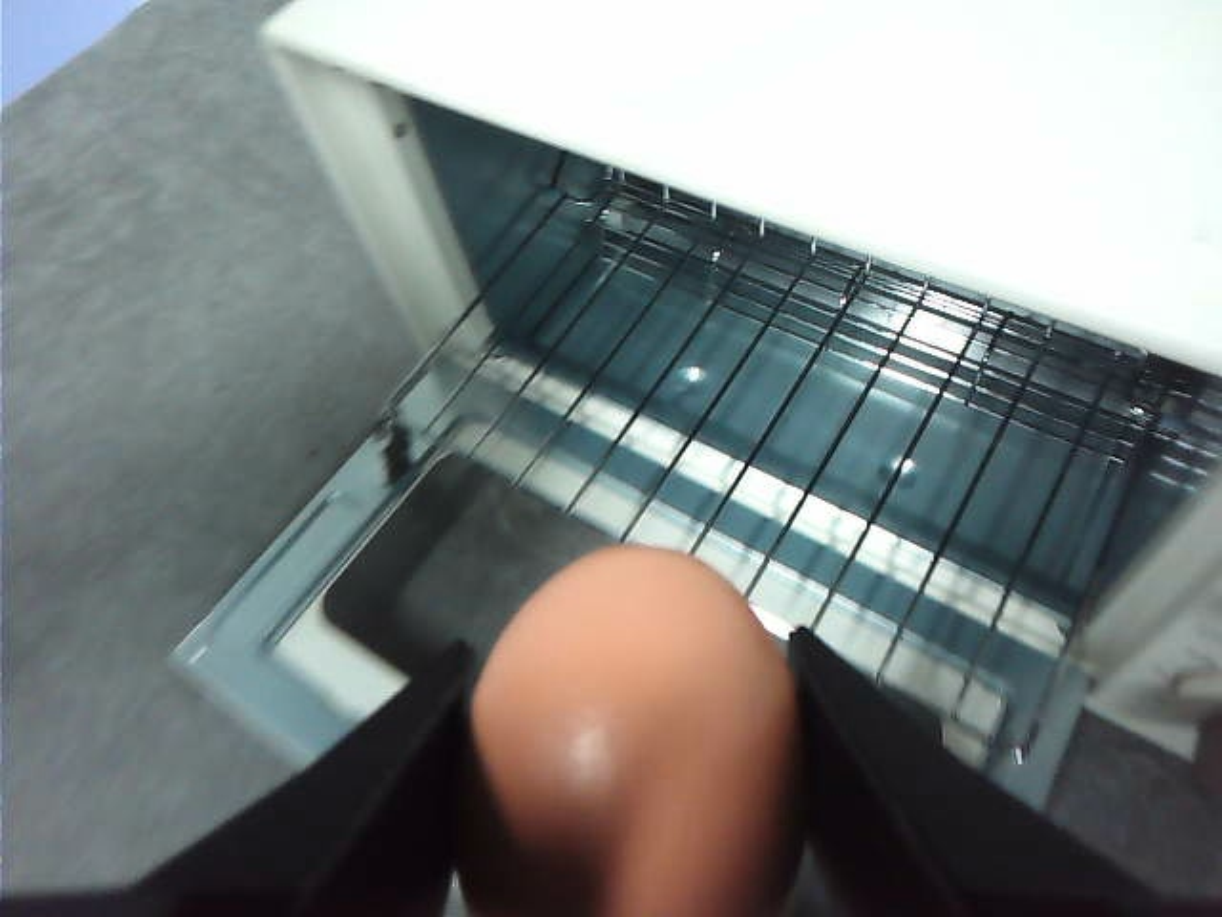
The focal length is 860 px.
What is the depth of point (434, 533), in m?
0.389
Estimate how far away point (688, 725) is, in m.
0.092
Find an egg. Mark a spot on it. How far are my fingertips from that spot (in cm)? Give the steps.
Where the fingertips would meet: pixel (633, 662), depth ≈ 12.3 cm
Egg: pixel (631, 782), depth ≈ 8.9 cm
Forward = object depth - fingertip depth = 8.9 - 12.3 = -3.4 cm
Right of the fingertips ≈ 0.0 cm
Down from the fingertips ≈ 0.4 cm
Straight-line distance = sqrt(forward^2 + right^2 + down^2) = sqrt((-3.4)^2 + 0.0^2 + 0.4^2) = 3.4 cm
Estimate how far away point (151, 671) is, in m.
0.371
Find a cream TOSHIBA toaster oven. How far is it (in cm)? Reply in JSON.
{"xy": [816, 297], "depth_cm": 39.2}
